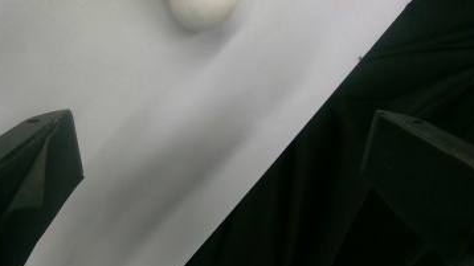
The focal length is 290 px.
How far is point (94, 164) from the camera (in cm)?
12.4
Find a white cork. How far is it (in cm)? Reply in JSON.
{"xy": [201, 0], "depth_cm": 9.9}
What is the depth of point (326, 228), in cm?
20.4
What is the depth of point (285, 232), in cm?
20.7
